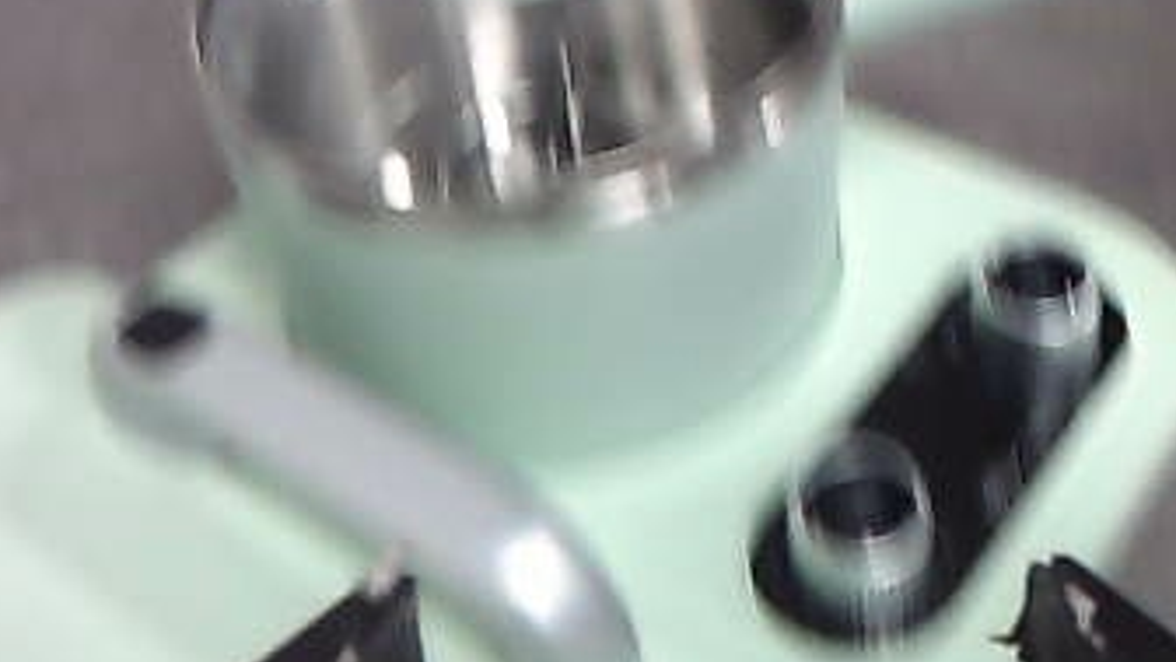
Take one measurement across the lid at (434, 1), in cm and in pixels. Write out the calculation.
Physical size ≈ 15.7 cm
Endpoints: (201, 1), (838, 1)
Size in the image = 838 − 201 = 637 px
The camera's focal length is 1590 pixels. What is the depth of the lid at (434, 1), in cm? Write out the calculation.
Depth = focal length × physical size ÷ size in the image = 1590 × 15.7 ÷ 637 = 39.2 cm
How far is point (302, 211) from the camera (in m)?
0.350
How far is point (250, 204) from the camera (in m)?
0.374
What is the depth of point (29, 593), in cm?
34.1
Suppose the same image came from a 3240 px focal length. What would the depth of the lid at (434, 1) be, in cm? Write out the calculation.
Depth = focal length × physical size ÷ size in the image = 3240 × 15.7 ÷ 637 = 79.9 cm
